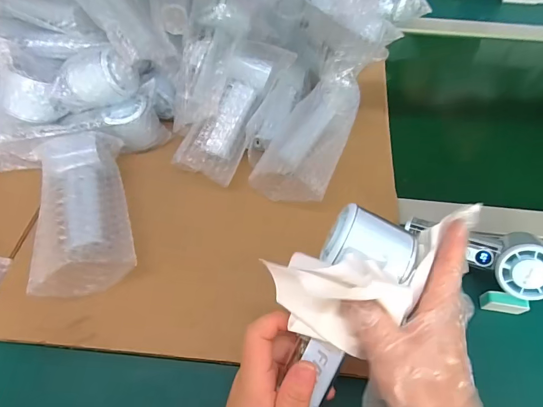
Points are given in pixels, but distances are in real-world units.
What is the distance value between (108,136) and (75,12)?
6.21 inches

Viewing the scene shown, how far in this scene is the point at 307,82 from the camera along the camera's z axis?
0.521m

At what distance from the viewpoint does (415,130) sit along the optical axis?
55.87 inches

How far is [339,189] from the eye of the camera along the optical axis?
435mm

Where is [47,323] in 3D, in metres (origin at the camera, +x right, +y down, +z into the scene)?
(-0.222, 0.120, 0.376)

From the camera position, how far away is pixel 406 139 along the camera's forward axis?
4.787 ft

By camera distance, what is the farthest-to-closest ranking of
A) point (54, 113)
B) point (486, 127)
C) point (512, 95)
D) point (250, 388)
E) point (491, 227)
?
point (486, 127)
point (512, 95)
point (491, 227)
point (54, 113)
point (250, 388)

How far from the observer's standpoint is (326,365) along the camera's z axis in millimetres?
269

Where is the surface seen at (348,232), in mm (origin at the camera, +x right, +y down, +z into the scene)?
(55, 21, 253)

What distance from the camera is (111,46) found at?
437mm

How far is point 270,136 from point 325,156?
85 millimetres

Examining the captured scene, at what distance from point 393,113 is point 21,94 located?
133.0cm

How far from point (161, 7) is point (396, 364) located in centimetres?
45.9

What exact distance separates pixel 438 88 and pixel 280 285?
4.150 ft

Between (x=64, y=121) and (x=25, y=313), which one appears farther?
(x=64, y=121)

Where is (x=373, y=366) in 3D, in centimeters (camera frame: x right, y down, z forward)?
(6.8, 10.8, 23.6)

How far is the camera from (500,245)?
0.363m

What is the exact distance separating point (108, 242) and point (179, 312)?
0.102 m

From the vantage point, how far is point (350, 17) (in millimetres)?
540

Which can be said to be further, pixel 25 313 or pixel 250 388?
pixel 25 313

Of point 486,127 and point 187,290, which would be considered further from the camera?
point 486,127

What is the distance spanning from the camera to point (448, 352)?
0.230m

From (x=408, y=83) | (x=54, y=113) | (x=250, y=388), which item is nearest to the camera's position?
(x=250, y=388)
